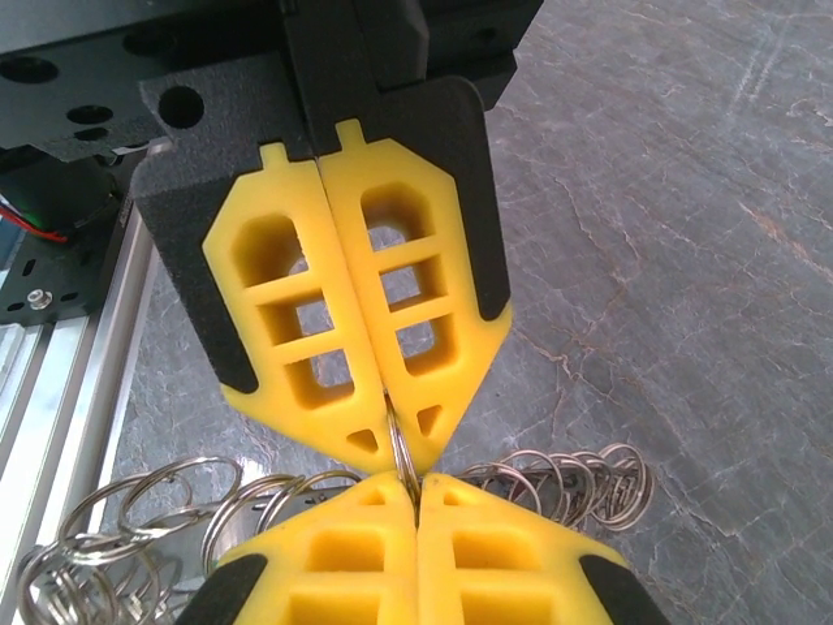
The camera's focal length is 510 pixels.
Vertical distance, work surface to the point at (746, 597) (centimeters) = 0
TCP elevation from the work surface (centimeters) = 15
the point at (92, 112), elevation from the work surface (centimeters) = 20
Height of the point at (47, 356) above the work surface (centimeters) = 0
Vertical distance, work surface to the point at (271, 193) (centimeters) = 19
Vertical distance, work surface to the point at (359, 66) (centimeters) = 20
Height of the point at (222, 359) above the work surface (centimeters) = 17
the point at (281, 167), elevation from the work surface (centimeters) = 19
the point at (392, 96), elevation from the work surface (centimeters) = 20
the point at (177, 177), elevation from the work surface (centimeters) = 20
